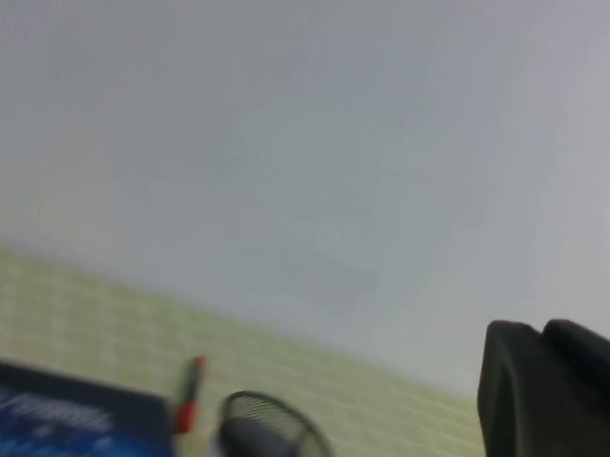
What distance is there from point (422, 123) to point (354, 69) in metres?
0.090

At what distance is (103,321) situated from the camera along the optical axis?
0.499 meters

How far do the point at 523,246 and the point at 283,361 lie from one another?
30.4 centimetres

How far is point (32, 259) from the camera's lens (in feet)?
1.730

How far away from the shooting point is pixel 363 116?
0.563 metres

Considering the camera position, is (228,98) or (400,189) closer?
(228,98)

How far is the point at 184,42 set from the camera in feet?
1.621

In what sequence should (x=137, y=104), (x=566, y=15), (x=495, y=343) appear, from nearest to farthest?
(x=495, y=343)
(x=137, y=104)
(x=566, y=15)

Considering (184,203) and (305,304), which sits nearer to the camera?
(184,203)

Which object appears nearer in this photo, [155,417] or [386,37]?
[155,417]

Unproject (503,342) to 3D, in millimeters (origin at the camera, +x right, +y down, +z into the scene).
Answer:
(35, 20, 107)

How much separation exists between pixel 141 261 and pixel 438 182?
0.998ft

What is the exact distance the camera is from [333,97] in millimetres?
547

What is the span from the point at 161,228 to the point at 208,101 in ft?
0.412

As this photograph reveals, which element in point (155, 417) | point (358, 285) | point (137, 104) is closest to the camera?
point (155, 417)

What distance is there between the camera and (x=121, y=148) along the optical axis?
518 mm

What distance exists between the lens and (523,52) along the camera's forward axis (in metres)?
0.577

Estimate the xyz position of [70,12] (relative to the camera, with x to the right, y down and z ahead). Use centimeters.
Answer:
(-17.8, -16.4, 46.4)

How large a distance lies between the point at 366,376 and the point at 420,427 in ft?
0.254

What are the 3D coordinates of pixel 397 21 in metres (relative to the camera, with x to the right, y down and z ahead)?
(0.080, -0.180, 0.531)

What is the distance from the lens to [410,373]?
0.720 m

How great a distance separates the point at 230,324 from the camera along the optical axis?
0.603 meters

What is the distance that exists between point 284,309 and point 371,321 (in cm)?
10.6
